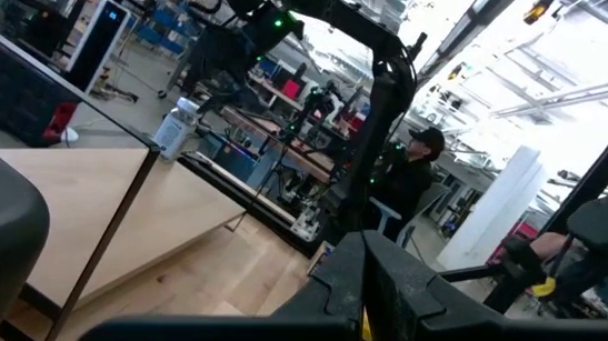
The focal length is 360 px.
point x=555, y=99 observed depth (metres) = 3.32
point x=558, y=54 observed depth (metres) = 3.08
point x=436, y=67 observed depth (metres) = 3.63
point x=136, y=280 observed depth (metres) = 0.40
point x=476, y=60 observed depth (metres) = 3.78
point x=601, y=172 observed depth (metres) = 0.57
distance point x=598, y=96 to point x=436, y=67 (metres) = 1.42
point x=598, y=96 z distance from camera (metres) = 2.87
